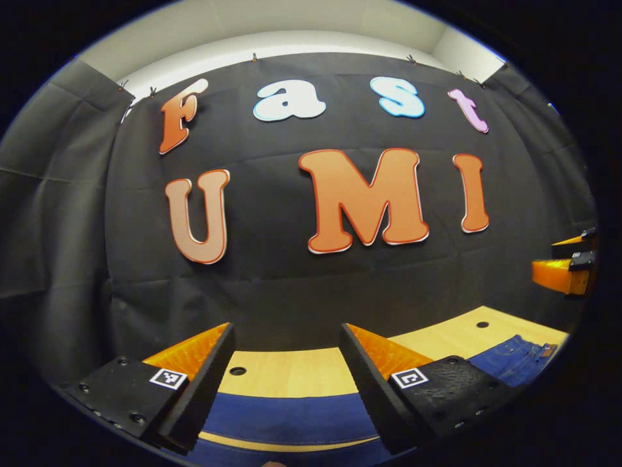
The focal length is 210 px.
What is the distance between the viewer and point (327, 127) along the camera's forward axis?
1.948ft

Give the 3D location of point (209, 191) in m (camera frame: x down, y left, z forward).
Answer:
(-0.159, 0.323, 0.599)

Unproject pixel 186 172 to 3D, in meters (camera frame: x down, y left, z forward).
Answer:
(-0.252, 0.434, 0.615)

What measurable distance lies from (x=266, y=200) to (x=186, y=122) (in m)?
0.535

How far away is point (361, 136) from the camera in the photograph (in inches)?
23.26

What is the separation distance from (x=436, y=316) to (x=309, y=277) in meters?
0.549

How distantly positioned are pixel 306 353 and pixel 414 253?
1.786 ft

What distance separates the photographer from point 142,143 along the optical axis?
59.1 cm

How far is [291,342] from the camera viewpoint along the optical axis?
644 millimetres

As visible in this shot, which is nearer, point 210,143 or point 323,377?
point 323,377

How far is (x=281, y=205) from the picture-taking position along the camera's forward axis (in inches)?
23.92

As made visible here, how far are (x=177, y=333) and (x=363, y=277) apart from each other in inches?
29.61

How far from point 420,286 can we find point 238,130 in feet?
2.857

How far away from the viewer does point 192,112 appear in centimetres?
60.4

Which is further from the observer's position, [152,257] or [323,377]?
[152,257]

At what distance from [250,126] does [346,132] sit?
323 mm

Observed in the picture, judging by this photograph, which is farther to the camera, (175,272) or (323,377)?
(175,272)

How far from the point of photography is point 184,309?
2.054ft

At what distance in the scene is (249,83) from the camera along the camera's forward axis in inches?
23.60

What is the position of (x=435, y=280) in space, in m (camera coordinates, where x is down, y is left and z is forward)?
(0.182, -0.448, 0.626)

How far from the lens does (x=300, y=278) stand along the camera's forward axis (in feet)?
2.044
